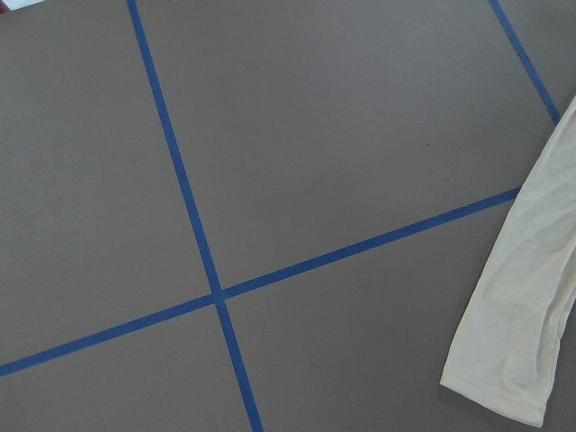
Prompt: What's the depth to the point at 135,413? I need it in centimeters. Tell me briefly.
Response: Approximately 38.5 centimeters.

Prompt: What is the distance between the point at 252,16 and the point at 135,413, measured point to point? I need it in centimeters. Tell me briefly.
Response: My estimate is 43.5 centimeters.

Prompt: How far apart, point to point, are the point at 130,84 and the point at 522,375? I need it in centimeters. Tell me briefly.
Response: I'd say 49.3 centimeters.

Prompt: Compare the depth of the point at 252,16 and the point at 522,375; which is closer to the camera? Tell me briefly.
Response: The point at 522,375 is closer to the camera.

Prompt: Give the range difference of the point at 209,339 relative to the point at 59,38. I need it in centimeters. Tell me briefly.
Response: Close to -8.0 centimeters.

